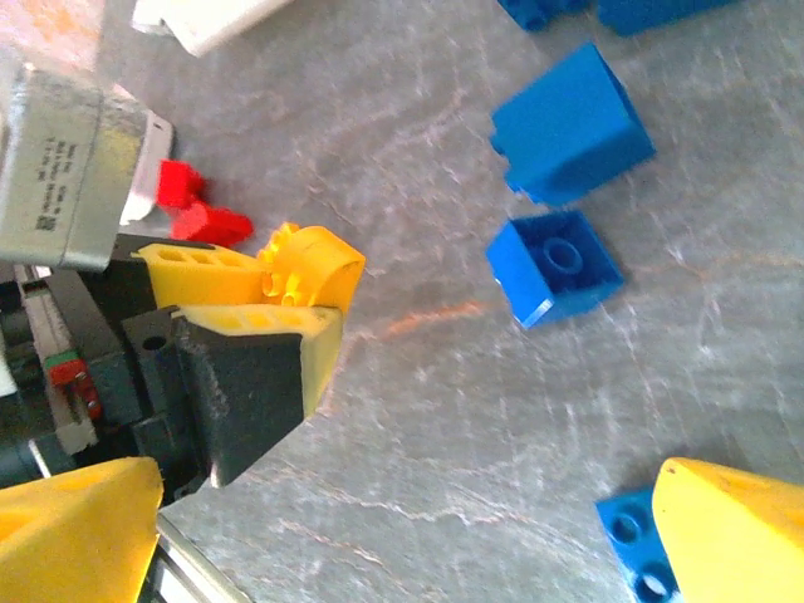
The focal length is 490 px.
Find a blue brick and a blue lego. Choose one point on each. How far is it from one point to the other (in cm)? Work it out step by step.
Blue brick: at (626, 515), depth ≈ 14.1 cm
Blue lego: at (570, 132), depth ≈ 15.2 cm
Gap in the image plane ≈ 11.5 cm
Depth gap = 15.2 - 14.1 = 1.1 cm
Total distance = sqrt(gap in the image plane^2 + depth gap^2) = sqrt(11.5^2 + 1.1^2) = 11.6 cm
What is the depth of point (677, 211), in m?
0.159
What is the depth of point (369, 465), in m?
0.234
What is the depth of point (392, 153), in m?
0.244
